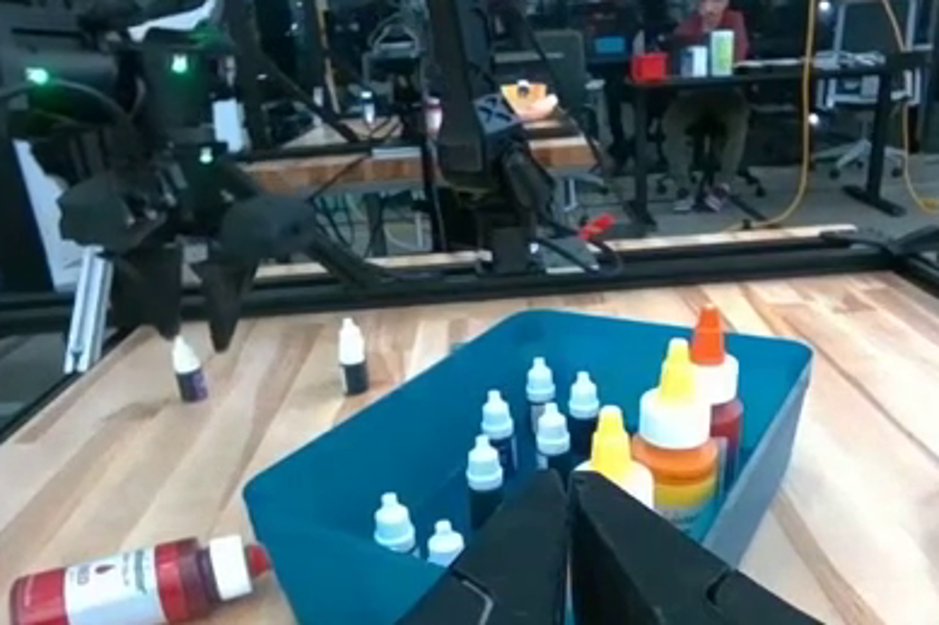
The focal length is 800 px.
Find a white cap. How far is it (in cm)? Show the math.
Location: (225, 548)
Edges: (223, 536), (236, 597)
Apparent span = √((236 − 223)² + (597 − 536)²) = 62 px
True span ≈ 2.8 cm
Depth = focal length × true span ÷ apparent span = 800 × 2.8 ÷ 62 = 36.1 cm
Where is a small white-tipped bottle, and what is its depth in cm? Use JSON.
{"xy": [348, 343], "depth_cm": 56.7}
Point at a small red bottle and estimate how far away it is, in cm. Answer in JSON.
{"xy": [138, 590], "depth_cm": 33.6}
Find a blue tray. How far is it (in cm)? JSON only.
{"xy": [392, 452], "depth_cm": 40.3}
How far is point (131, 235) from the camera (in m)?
0.49
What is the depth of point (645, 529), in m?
0.09
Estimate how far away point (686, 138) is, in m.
3.69
